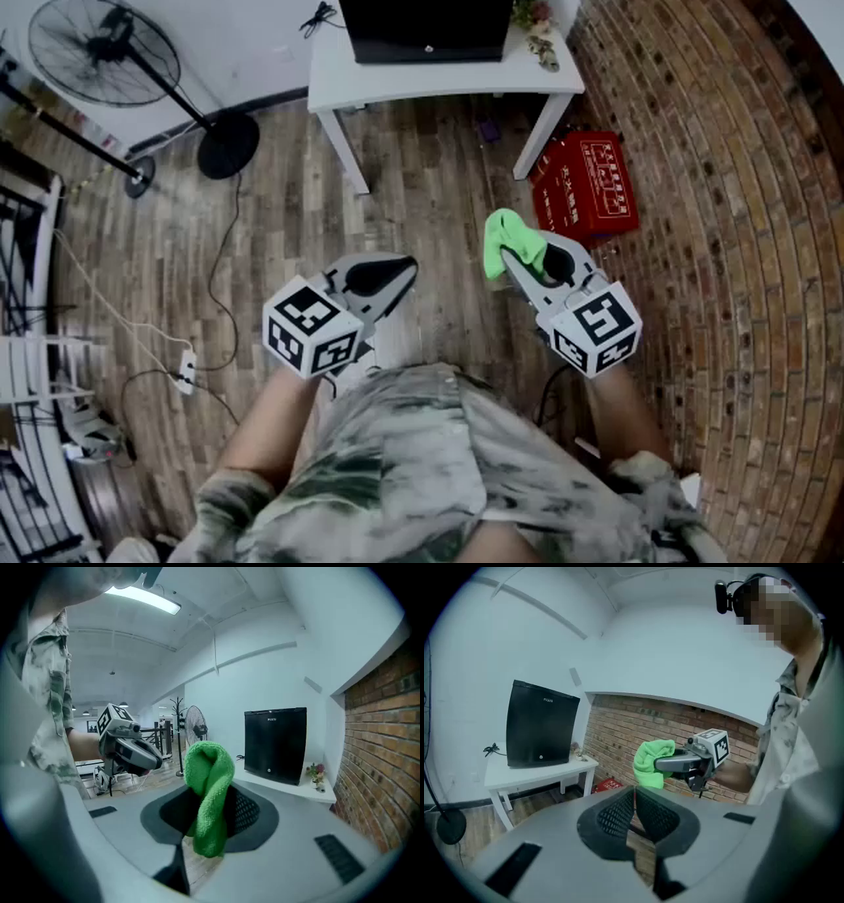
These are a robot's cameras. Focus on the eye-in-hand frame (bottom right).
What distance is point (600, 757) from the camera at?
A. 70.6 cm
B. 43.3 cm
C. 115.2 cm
C
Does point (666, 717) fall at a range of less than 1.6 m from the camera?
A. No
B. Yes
B
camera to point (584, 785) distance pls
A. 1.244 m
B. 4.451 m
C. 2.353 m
A
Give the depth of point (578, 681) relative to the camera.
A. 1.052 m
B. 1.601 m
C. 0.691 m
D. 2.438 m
A
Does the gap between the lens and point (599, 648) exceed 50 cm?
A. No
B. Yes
B
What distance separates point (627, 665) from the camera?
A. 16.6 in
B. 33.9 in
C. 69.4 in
B
